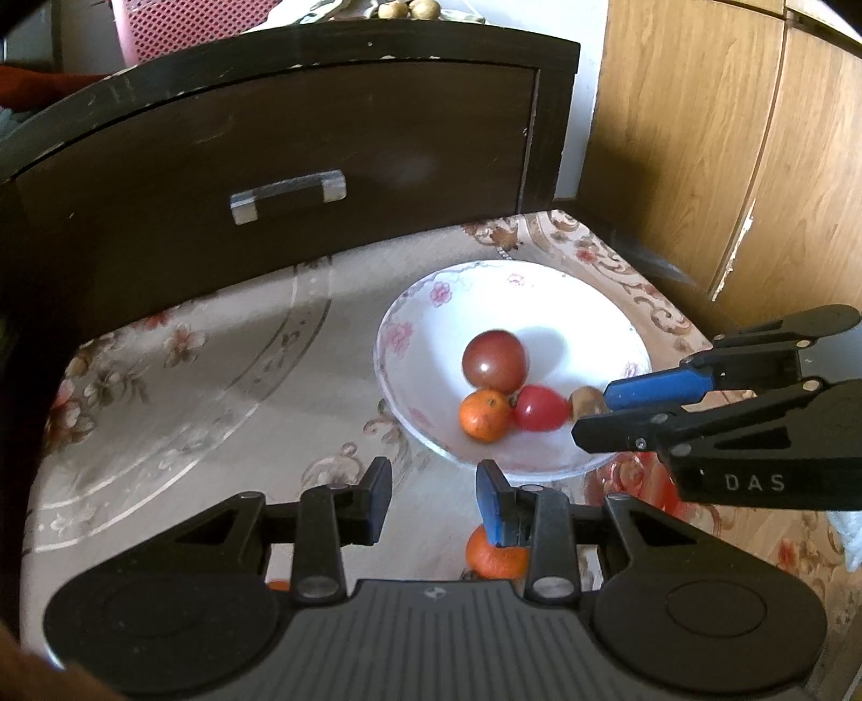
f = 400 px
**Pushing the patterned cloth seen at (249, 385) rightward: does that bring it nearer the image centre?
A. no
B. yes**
B

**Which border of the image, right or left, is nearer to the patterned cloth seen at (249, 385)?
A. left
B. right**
A

